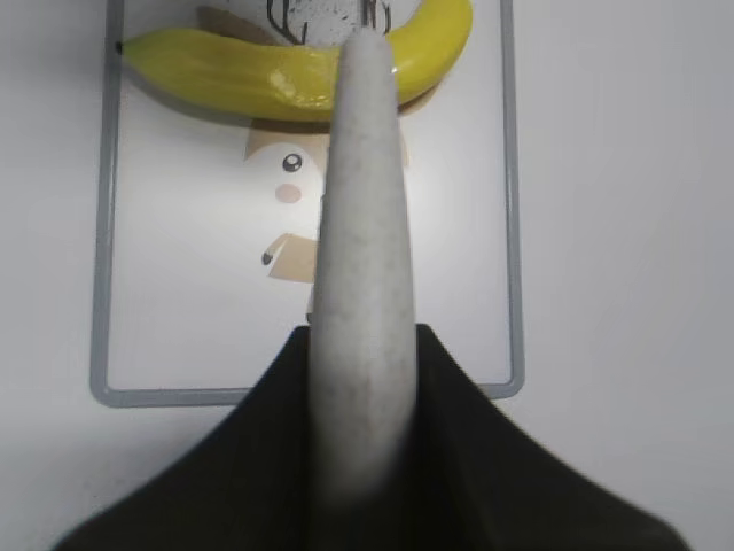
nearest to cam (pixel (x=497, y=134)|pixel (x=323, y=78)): Pixel (x=323, y=78).
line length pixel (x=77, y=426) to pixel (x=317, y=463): 23.7 centimeters.
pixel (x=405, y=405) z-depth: 8.9 centimeters.
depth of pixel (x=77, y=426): 27.7 centimeters.
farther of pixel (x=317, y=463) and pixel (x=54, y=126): Pixel (x=54, y=126).
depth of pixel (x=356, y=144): 11.0 centimeters.
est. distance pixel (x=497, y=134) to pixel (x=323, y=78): 10.6 centimeters.
